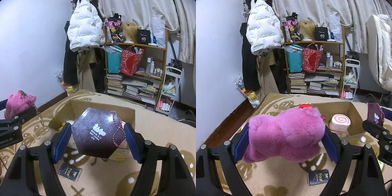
I'm wondering how far the pink plush toy at pixel [287, 135] is from the open cardboard box at pixel [354, 114]. Use centimetres.
around 30.9 cm
What's the depth to the cluttered shelf at pixel [317, 68]? Use centimetres.
around 99.2 cm
how far away is the pink swirl-roll cushion at pixel [339, 122] from the camera in this shot
Use centimetres.
around 30.6 cm
How far does the open cardboard box at pixel [354, 114] lie from the point of view of this shot? Use centimetres.
around 28.6 cm
